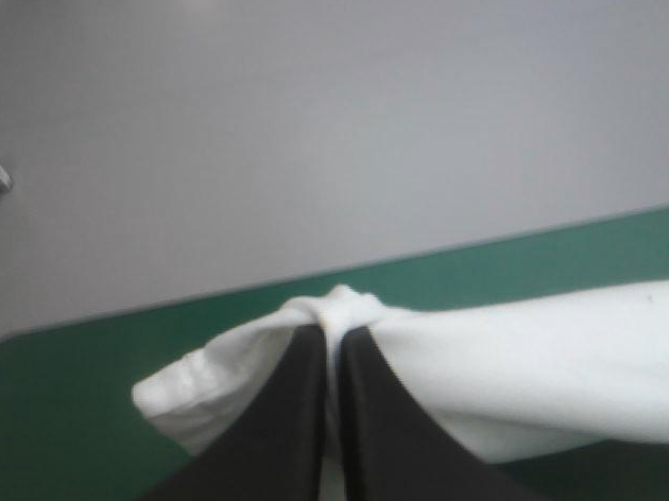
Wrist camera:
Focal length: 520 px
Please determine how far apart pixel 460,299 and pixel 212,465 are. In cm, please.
49.4 cm or so.
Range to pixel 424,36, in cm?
Looks like 77.7 cm.
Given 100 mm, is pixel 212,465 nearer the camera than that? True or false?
True
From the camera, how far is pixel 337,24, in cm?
81.8 cm, roughly.
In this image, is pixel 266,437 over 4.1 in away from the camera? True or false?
False
